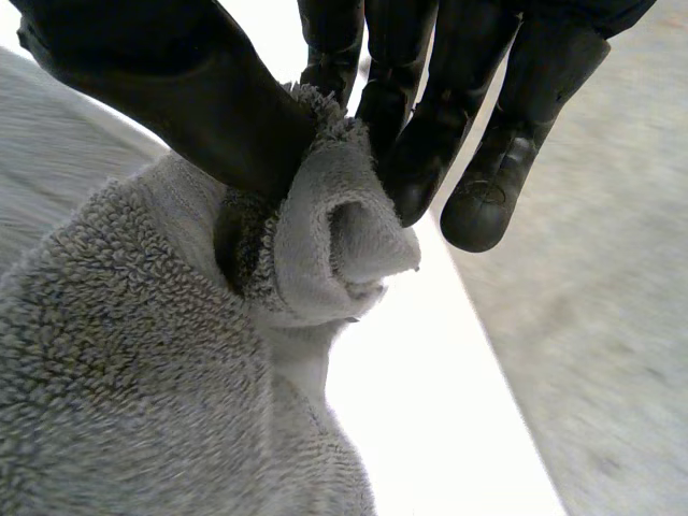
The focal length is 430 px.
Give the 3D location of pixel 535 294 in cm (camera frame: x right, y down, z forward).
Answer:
(27.3, 5.5, 59.0)

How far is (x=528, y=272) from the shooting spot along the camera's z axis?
60.2cm

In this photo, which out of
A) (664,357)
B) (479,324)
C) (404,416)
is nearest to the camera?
(404,416)

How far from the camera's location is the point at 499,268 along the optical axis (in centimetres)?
62.8

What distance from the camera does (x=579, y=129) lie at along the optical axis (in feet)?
1.957

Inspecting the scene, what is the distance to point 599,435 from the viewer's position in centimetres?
51.2

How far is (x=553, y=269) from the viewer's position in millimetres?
583

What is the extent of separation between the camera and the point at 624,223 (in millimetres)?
541

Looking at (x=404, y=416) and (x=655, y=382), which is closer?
(x=404, y=416)

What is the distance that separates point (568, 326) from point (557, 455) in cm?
16.4

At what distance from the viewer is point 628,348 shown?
0.512m

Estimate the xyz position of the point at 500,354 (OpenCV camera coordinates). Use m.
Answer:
(0.228, 0.142, 0.602)

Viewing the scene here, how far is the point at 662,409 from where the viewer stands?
0.482 meters

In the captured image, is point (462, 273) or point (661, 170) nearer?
point (661, 170)

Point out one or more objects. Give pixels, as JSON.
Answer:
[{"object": "towel", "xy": [324, 247]}]

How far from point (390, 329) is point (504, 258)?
0.973 ft

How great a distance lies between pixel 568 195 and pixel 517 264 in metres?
0.119

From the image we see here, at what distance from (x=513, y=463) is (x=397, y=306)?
22.6 centimetres
